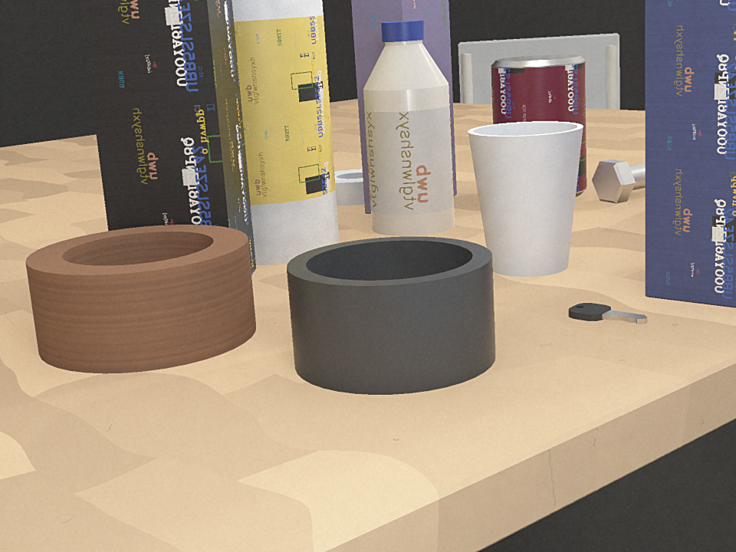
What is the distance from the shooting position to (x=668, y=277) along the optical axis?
565mm

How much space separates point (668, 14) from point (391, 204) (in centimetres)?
27.4

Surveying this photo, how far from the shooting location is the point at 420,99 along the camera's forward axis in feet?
2.425

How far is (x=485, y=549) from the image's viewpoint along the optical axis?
1.952 meters

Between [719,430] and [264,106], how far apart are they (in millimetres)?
1971

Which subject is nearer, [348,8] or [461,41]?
[348,8]

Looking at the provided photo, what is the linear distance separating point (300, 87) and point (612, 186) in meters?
0.274

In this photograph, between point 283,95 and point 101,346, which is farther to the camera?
point 283,95

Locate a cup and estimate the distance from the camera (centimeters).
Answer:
[527, 193], 61.4 centimeters

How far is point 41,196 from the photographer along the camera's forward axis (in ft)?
3.403

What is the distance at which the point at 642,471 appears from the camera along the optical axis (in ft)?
7.298

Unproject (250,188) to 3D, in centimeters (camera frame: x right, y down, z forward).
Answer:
(-7.5, -5.6, 69.1)

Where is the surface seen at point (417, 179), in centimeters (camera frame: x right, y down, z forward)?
(3.4, -6.7, 75.2)

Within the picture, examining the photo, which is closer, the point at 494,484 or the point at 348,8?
the point at 494,484

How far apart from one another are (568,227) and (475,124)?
2.534 ft

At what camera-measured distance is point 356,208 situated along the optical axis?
874 mm

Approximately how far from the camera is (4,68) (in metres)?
3.158

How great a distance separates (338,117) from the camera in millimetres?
1578
